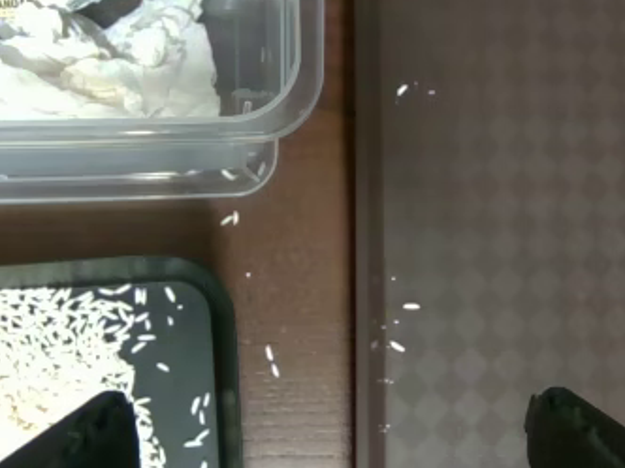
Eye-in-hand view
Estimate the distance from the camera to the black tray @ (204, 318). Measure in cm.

25.6

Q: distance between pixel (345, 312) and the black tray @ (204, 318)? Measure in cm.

5.9

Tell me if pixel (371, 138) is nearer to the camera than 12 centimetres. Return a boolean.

False

